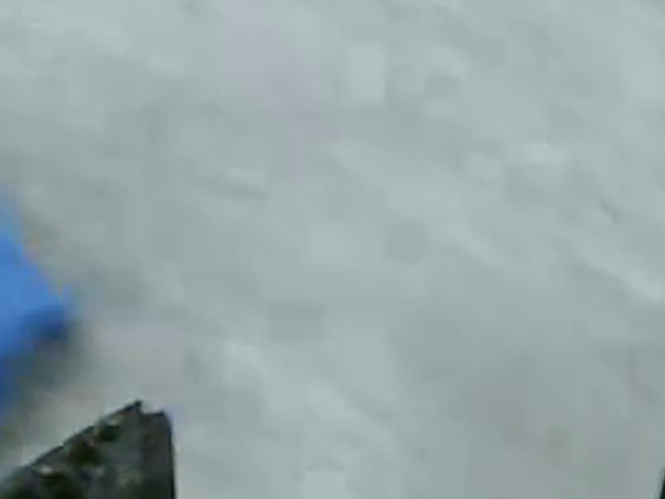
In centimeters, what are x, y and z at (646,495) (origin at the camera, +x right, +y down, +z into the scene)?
(5.9, 4.7, 22.2)

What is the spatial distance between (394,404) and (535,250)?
4.0 cm

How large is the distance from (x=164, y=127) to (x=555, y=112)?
0.243 ft

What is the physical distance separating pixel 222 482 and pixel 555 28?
0.348 feet

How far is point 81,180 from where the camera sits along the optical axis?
20.9cm

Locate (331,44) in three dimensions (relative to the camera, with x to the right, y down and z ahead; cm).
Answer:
(0.0, -3.8, 21.6)

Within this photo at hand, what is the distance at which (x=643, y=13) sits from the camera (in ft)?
0.738

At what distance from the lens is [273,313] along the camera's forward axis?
212 millimetres

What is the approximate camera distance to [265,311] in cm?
21.2

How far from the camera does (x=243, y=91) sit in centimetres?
21.3

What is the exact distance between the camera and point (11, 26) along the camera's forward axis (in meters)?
0.209

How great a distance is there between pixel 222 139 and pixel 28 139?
1.41 inches

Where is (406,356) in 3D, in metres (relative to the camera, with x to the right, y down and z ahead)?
(0.014, 0.020, 0.216)

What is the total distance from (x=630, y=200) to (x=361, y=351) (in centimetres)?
5.9

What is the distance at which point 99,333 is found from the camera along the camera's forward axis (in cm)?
20.8

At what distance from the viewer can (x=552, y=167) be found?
0.727 ft

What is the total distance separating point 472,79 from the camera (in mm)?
220
